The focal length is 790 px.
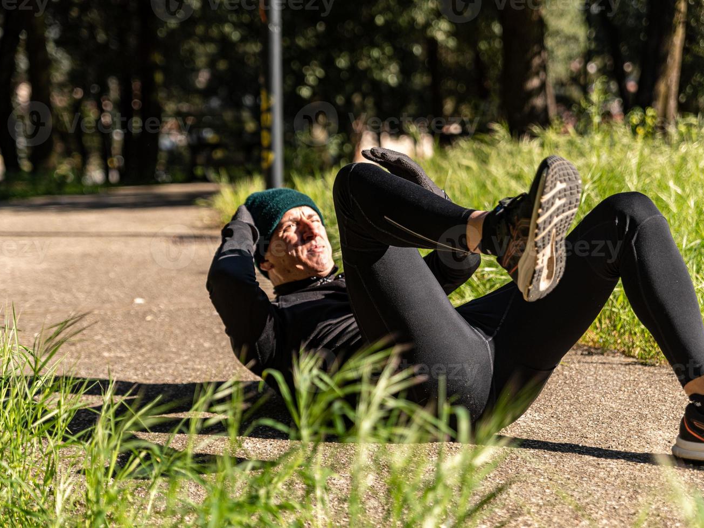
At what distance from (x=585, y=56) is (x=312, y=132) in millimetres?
8488

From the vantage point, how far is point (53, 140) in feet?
59.5

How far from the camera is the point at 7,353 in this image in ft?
7.24

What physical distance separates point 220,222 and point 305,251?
634 cm

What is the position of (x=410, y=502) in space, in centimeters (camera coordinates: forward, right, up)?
(152, 11, -46)

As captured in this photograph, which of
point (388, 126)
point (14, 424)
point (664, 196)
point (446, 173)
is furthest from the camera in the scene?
point (388, 126)

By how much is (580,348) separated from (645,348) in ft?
1.12

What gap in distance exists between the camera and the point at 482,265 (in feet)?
13.5

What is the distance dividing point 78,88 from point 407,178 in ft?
85.7

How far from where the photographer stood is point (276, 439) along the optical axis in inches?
99.3

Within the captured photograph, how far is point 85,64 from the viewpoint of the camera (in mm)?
22740

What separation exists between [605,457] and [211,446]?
1169mm

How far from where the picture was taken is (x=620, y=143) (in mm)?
5206

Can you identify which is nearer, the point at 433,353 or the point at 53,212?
the point at 433,353

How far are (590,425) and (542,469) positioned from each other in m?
0.47

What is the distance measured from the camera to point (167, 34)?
69.0 ft

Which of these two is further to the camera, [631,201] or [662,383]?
[662,383]

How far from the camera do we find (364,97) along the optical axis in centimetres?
1258

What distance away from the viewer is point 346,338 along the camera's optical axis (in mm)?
2527

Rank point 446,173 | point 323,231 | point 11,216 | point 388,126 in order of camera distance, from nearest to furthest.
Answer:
point 323,231
point 446,173
point 11,216
point 388,126

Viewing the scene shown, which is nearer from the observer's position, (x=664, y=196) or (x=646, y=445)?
(x=646, y=445)

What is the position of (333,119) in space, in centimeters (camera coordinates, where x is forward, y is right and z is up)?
(1266, -30, 230)

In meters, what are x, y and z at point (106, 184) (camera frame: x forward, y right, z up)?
(18.73, -5.80, 1.88)
